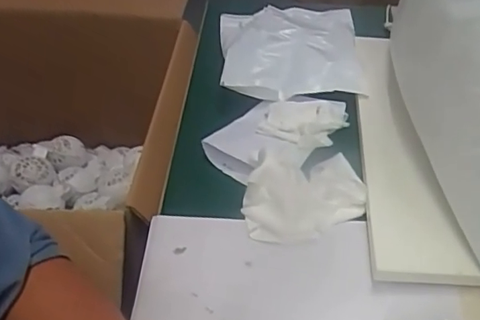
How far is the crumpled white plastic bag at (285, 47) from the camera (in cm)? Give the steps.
Endpoints: (220, 82), (365, 82)
Actual size ≈ 20.1 cm
Size in pixels = 365 − 220 = 145 px
Focal length ≈ 530 px
Depth = focal length × actual size / size in pixels = 530 × 20.1 / 145 = 73.5 cm
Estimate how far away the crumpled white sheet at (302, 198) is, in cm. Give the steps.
Endpoints: (243, 196), (366, 196)
Actual size ≈ 13.0 cm
Size in pixels = 366 − 243 = 123 px
Depth = focal length × actual size / size in pixels = 530 × 13.0 / 123 = 56.0 cm
